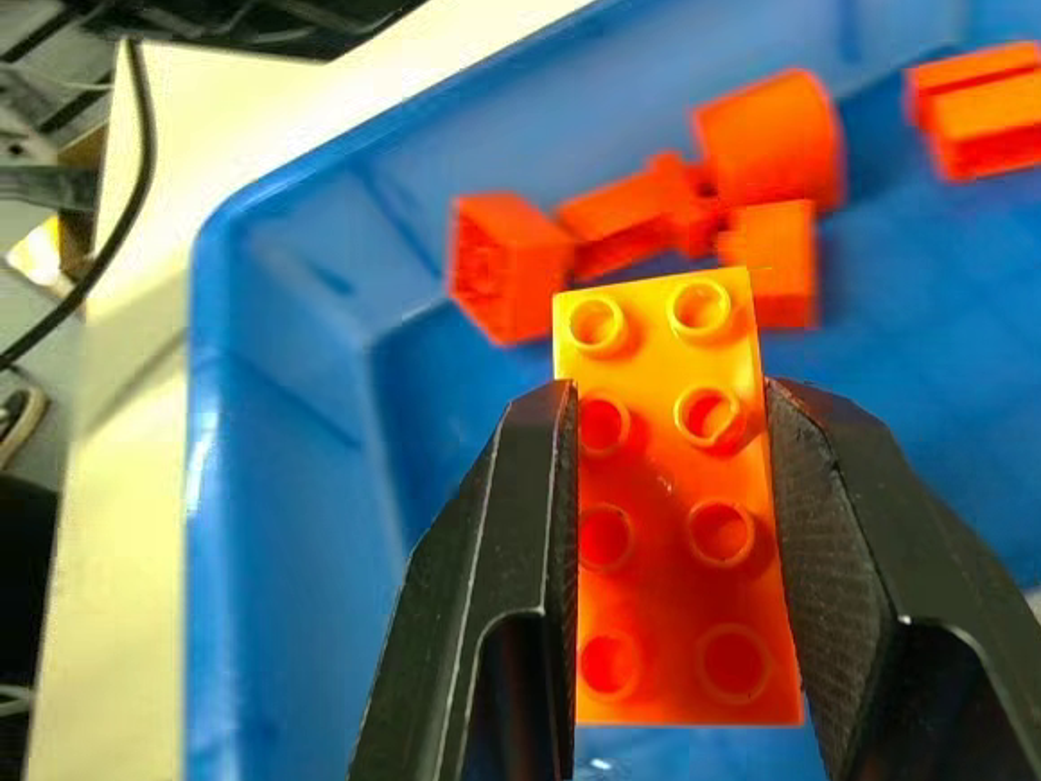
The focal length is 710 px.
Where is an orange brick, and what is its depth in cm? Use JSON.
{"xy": [675, 535], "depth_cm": 9.1}
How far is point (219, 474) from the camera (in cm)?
14.0
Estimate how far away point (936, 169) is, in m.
0.187
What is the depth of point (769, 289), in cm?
17.0
